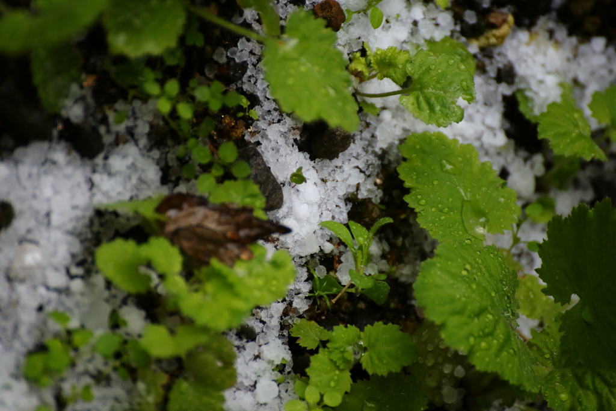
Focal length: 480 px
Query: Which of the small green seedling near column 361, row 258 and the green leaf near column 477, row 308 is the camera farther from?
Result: My answer is the small green seedling.
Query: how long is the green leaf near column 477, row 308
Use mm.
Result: It measures roughly 50 mm.
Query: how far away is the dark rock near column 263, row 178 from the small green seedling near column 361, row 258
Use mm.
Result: Around 44 mm.
